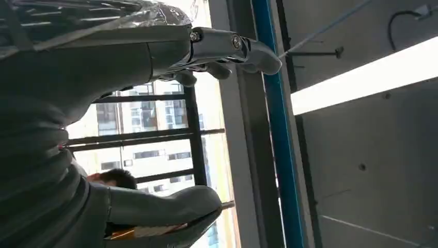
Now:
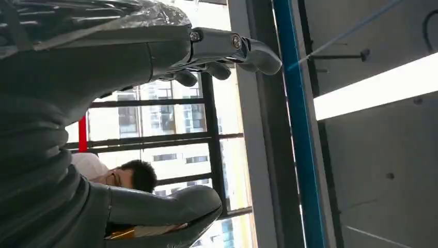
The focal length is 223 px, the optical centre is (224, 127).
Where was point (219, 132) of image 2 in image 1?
[200, 128]
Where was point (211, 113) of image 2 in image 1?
[192, 109]
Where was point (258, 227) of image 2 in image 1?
[240, 220]
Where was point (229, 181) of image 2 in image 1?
[211, 177]
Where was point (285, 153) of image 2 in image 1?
[265, 148]
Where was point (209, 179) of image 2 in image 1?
[192, 175]
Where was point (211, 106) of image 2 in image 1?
[192, 102]
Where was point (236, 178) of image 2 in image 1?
[218, 173]
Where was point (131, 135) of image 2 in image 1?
[110, 132]
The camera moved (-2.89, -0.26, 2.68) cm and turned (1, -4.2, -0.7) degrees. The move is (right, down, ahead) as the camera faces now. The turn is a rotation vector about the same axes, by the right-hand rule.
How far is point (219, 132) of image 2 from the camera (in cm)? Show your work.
In image 1: (200, 128)
Lens distortion: small
With the camera's turn undone = (200, 128) rotated by (-1, 4.2, 0.7) degrees = (216, 132)
Shift in x = 216 - 219 = -3 px, too small to triangulate
Depth ≈ 302.5 cm
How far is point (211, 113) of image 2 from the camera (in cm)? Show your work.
In image 1: (192, 109)
Lens distortion: small
With the camera's turn undone = (192, 109) rotated by (-1, 4.2, 0.7) degrees = (209, 113)
Shift in x = 209 - 211 = -2 px, too small to triangulate
Depth ≈ 303.2 cm
